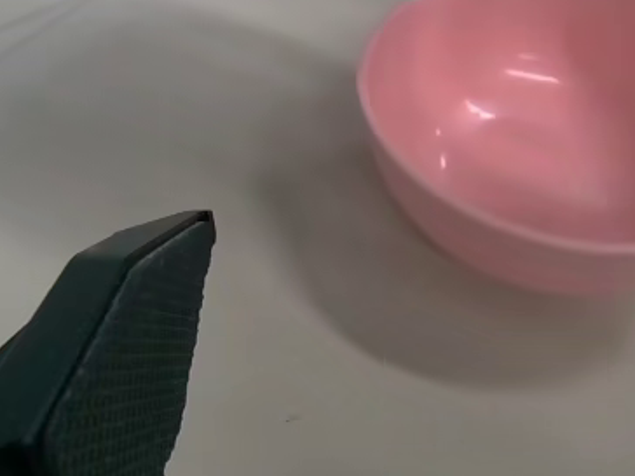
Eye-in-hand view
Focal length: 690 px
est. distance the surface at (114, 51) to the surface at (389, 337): 18 centimetres
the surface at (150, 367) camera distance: 8 centimetres
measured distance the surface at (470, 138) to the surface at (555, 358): 9 centimetres
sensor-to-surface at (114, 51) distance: 30 centimetres
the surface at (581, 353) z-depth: 20 centimetres
